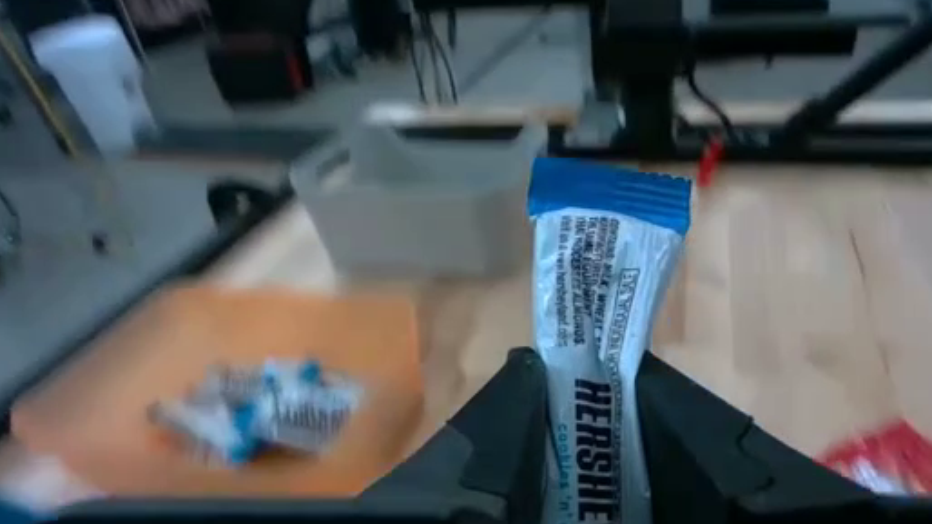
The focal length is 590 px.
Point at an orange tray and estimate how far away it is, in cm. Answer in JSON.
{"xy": [202, 327], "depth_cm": 38.9}
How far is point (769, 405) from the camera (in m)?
0.338
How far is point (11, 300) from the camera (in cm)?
215.3
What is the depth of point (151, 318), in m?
0.369
